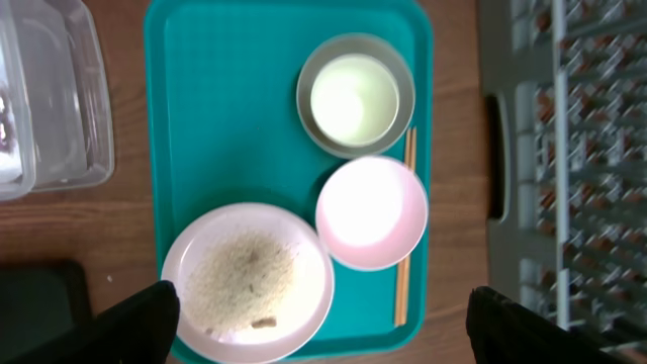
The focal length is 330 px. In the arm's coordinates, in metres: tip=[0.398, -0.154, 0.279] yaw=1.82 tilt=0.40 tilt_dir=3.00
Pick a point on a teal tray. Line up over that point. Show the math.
Teal tray: pixel (237, 155)
Where the gripper would land: (284, 190)
Error right in the picture ≈ -0.052 m
Error up in the picture ≈ 0.039 m
Picture right, in the arm's axes = (cos(yaw), sin(yaw)) = (cos(1.82), sin(1.82)) = (-0.247, 0.969)
Picture up, in the arm's axes = (-sin(yaw), cos(yaw)) = (-0.969, -0.247)
Move = error right × picture right + error up × picture up = -0.052 × (-0.247, 0.969) + 0.039 × (-0.969, -0.247) = (-0.025, -0.060) m
Target = tip + move = (0.398, -0.154) + (-0.025, -0.060) = (0.373, -0.214) m
Distance to move = √((-0.025)² + (-0.060)²) = 0.065 m
Already lined up (within 0.02 m)? 0.065 ≥ 0.02, so no
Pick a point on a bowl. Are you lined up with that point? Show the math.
Bowl: pixel (371, 215)
Where the gripper would land: (284, 190)
Error right in the picture ≈ 0.101 m
Error up in the picture ≈ -0.031 m
Picture right, in the arm's axes = (cos(yaw), sin(yaw)) = (cos(1.82), sin(1.82)) = (-0.247, 0.969)
Picture up, in the arm's axes = (-sin(yaw), cos(yaw)) = (-0.969, -0.247)
Move = error right × picture right + error up × picture up = 0.101 × (-0.247, 0.969) + (-0.031) × (-0.969, -0.247) = (0.005, 0.106) m
Target = tip + move = (0.398, -0.154) + (0.005, 0.106) = (0.403, -0.048) m
Distance to move = √(0.005² + 0.106²) = 0.106 m
Lined up (within 0.02 m)? 0.106 ≥ 0.02, so no
